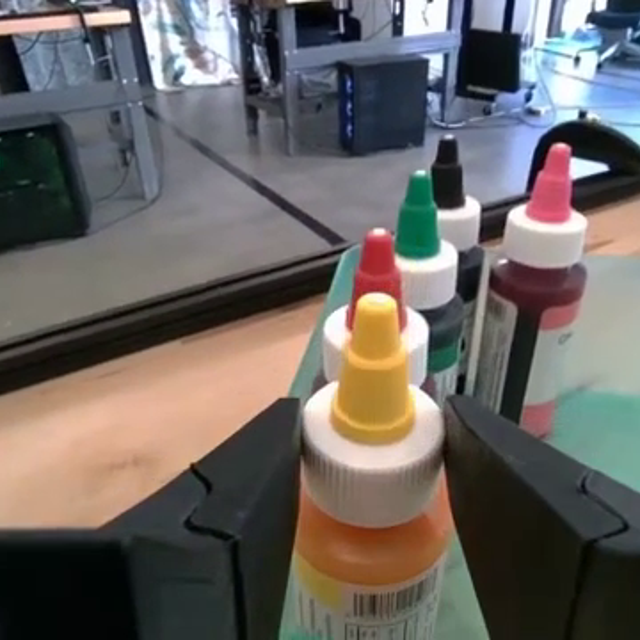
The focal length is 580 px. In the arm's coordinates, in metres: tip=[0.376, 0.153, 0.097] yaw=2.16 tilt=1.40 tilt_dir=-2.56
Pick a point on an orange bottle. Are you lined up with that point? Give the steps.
Orange bottle: at (363, 507)
Spot straight below the gripper: (376, 426)
Error right in the picture ≈ -0.004 m
Error up in the picture ≈ -0.014 m
Picture right, in the arm's axes = (cos(yaw), sin(yaw)) = (cos(2.16), sin(2.16)) = (-0.556, 0.831)
Picture up, in the arm's axes = (-sin(yaw), cos(yaw)) = (-0.831, -0.556)
Move = error right · picture right + error up · picture up = -0.004 · (-0.556, 0.831) + (-0.014) · (-0.831, -0.556) = (0.014, 0.004) m
Goal = tip + move = (0.376, 0.153) + (0.014, 0.004) = (0.390, 0.157) m
Length of the move = √(0.014² + 0.004²) = 0.015 m
Lined up (within 0.02 m)? 0.015 < 0.02, so yes
